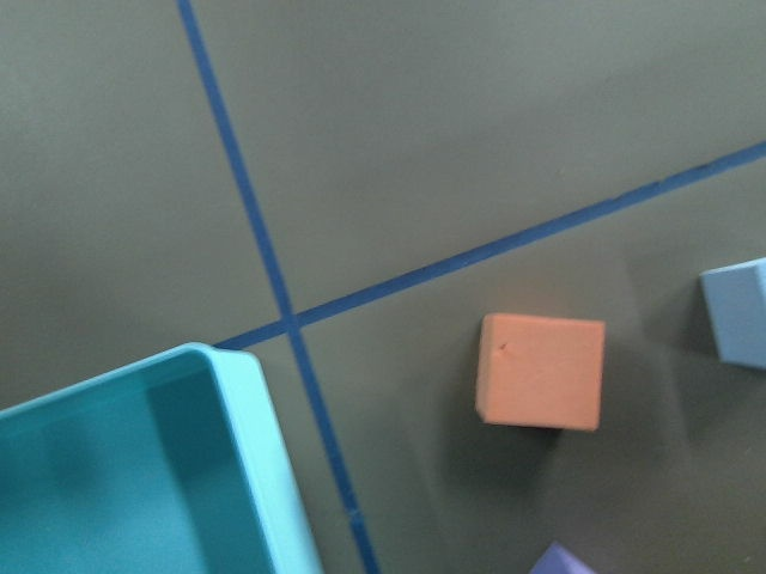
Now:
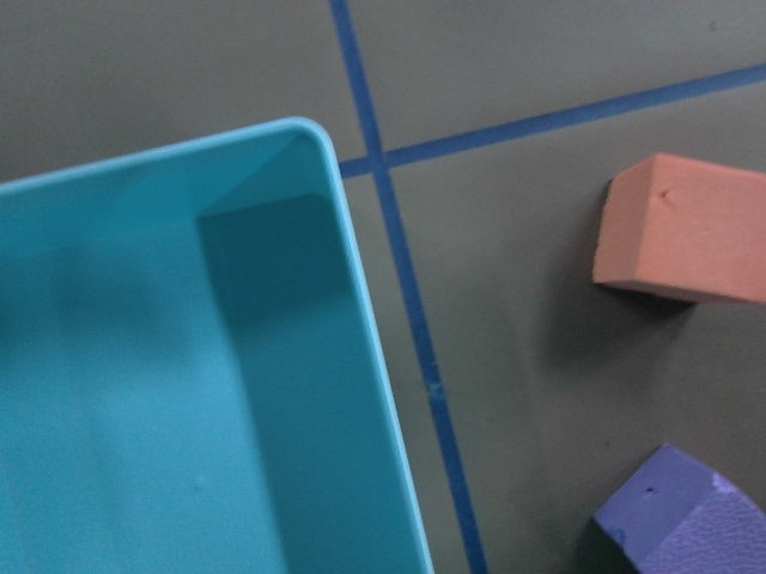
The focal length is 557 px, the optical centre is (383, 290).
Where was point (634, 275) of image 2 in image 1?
[486, 417]
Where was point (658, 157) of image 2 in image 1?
[496, 317]
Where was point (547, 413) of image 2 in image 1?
[451, 524]
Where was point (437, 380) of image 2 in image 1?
[355, 507]
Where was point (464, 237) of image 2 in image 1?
[366, 380]
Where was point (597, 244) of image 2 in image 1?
[478, 375]
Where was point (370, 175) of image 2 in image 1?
[285, 334]
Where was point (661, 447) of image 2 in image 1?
[552, 546]
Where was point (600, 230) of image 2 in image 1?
[478, 363]
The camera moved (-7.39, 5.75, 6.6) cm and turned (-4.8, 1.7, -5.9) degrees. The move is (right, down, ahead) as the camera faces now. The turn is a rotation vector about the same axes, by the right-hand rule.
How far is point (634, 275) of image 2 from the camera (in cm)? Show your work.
In image 1: (486, 417)
Lens distortion: small
With the camera's turn undone = (486, 417) rotated by (4.8, -1.7, 5.9) degrees = (457, 377)
Disparity in x = 457 - 634 = -177 px
Pixels from centre = 457 - 383 = 74 px
Depth = (focal length · move right - pixels from centre · move ahead) / disparity = (557 · (-7.39) - 74 · 6.6) / (-177) = (-4116.23 - 488.4) / (-177) = -4604.63 / (-177) = 26.0 cm
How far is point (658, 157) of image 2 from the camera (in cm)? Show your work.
In image 1: (496, 317)
Lens distortion: small
With the camera's turn undone = (496, 317) rotated by (4.8, -1.7, 5.9) degrees = (478, 281)
Disparity in x = 478 - 658 = -180 px
Pixels from centre = 478 - 383 = 95 px
Depth = (focal length · move right - pixels from centre · move ahead) / disparity = (557 · (-7.39) - 95 · 6.6) / (-180) = (-4116.23 - 627) / (-180) = -4743.23 / (-180) = 26.4 cm
